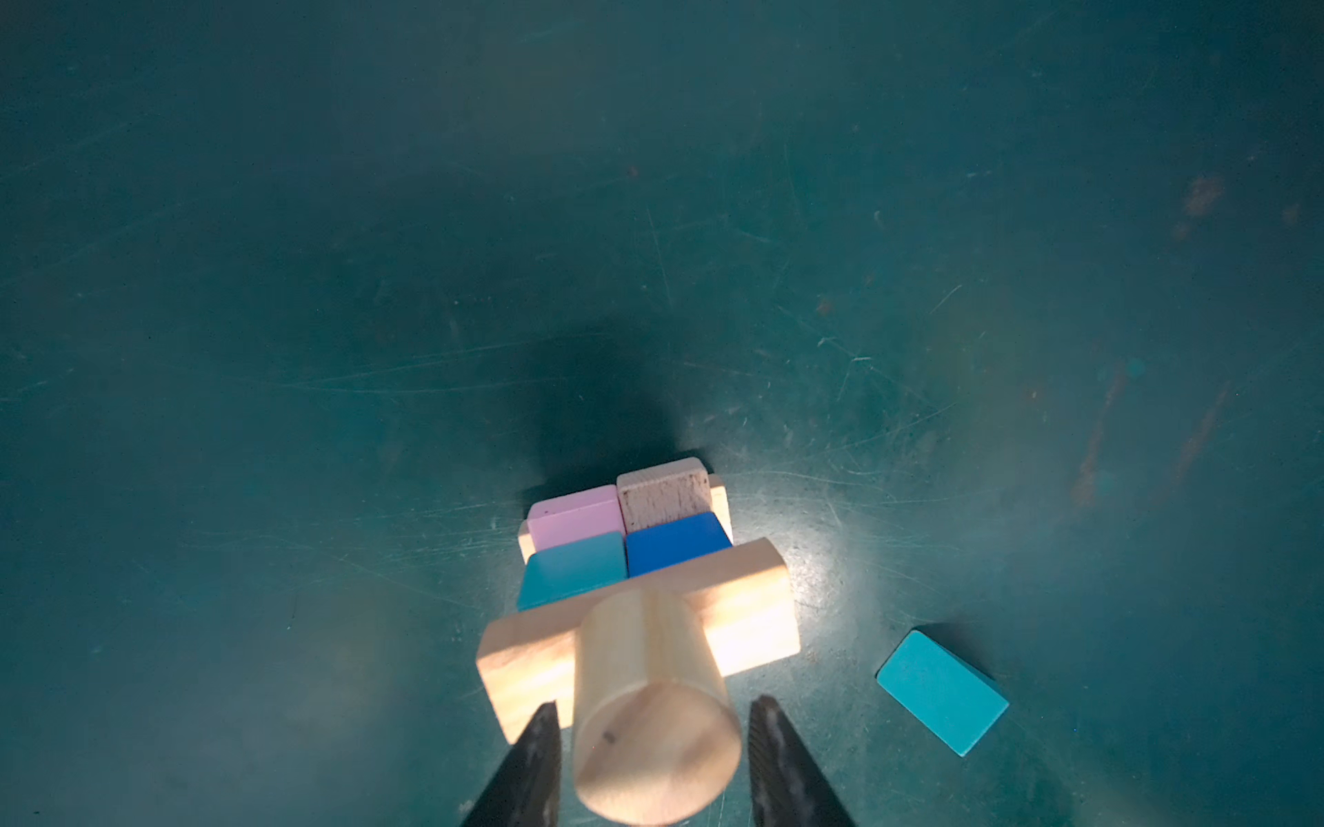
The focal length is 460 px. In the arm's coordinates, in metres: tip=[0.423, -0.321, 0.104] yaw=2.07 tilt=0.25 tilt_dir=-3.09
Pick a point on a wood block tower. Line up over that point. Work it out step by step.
Wood block tower: at (648, 551)
Spot straight below the gripper: (651, 720)
Gap right in the picture ~ 0.004 m
Gap up in the picture ~ 0.012 m
Picture right, in the arm's axes = (cos(yaw), sin(yaw)) = (cos(2.07), sin(2.07)) = (-0.479, 0.878)
Picture up, in the arm's axes = (-sin(yaw), cos(yaw)) = (-0.878, -0.479)
Move = gap right * picture right + gap up * picture up = 0.004 * (-0.479, 0.878) + 0.012 * (-0.878, -0.479) = (-0.012, -0.002) m
Goal = tip + move = (0.423, -0.321) + (-0.012, -0.002) = (0.411, -0.323) m
Length of the move = sqrt((-0.012)**2 + (-0.002)**2) = 0.012 m
Already lined up (within 0.02 m)? 0.012 < 0.02, so yes
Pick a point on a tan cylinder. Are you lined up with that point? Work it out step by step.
Tan cylinder: at (644, 644)
Spot straight below the gripper: (651, 720)
Gap right in the picture ~ -0.001 m
Gap up in the picture ~ 0.017 m
Picture right, in the arm's axes = (cos(yaw), sin(yaw)) = (cos(2.07), sin(2.07)) = (-0.479, 0.878)
Picture up, in the arm's axes = (-sin(yaw), cos(yaw)) = (-0.878, -0.479)
Move = gap right * picture right + gap up * picture up = -0.001 * (-0.479, 0.878) + 0.017 * (-0.878, -0.479) = (-0.014, -0.009) m
Goal = tip + move = (0.423, -0.321) + (-0.014, -0.009) = (0.409, -0.330) m
Length of the move = sqrt((-0.014)**2 + (-0.009)**2) = 0.017 m
Lined up (within 0.02 m)? 0.017 < 0.02, so yes
